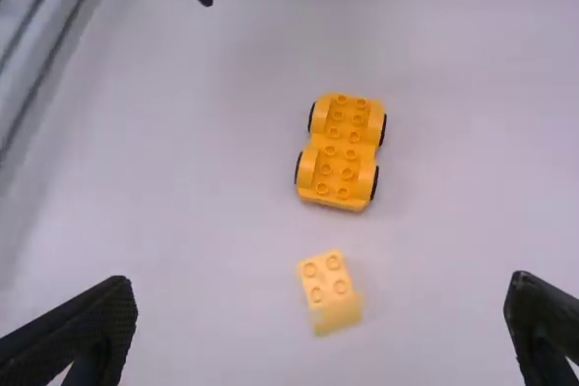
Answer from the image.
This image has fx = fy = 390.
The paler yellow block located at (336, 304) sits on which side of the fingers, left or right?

right

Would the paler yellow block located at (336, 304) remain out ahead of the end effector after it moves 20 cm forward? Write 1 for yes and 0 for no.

0

